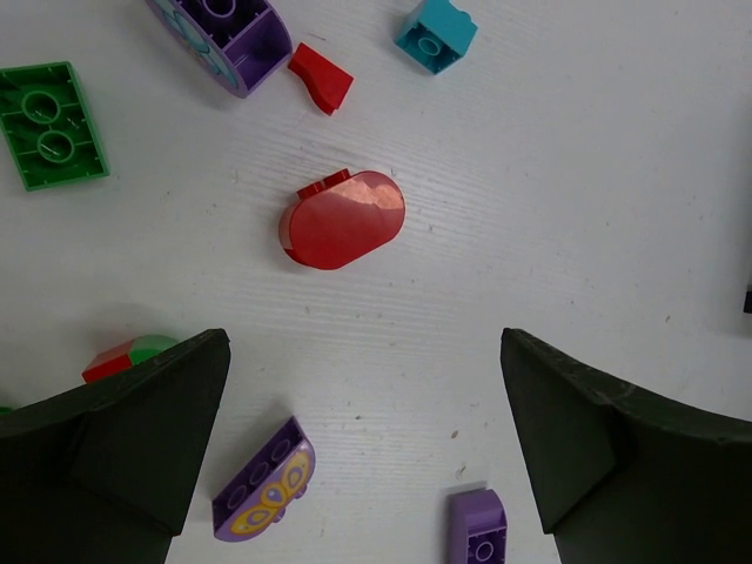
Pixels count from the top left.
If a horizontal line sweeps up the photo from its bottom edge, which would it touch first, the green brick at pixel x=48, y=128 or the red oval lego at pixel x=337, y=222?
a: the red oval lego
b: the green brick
a

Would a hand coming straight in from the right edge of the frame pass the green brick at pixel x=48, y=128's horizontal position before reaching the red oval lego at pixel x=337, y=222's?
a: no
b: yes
a

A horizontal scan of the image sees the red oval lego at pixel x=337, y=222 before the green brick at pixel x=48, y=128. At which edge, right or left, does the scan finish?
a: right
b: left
b

